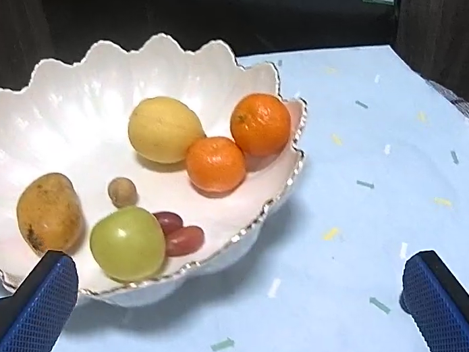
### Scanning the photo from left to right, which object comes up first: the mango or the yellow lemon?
the mango

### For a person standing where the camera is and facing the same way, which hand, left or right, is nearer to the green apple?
left

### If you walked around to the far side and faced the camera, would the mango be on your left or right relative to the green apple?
right

